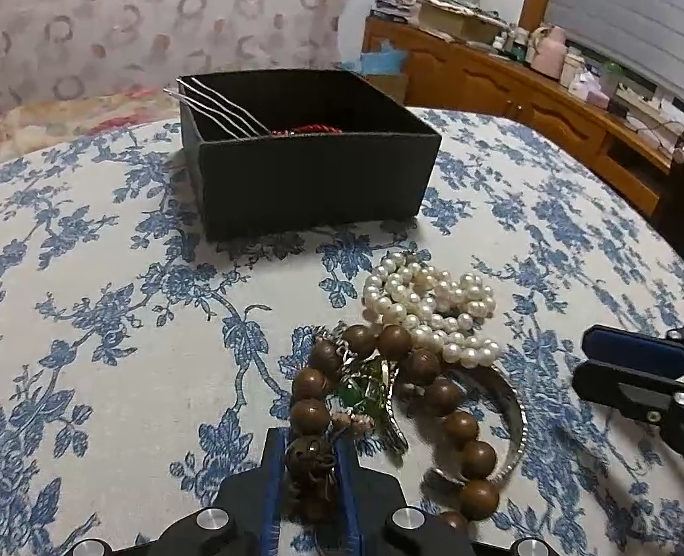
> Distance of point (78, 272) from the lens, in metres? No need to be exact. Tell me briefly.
Measured from the camera, point (78, 272) is 0.17 metres away.
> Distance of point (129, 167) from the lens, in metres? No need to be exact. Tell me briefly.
Measured from the camera, point (129, 167) is 0.25 metres away.
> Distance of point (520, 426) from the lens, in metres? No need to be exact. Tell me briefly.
Measured from the camera, point (520, 426) is 0.14 metres away.
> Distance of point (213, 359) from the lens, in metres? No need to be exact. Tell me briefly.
Measured from the camera, point (213, 359) is 0.15 metres away.
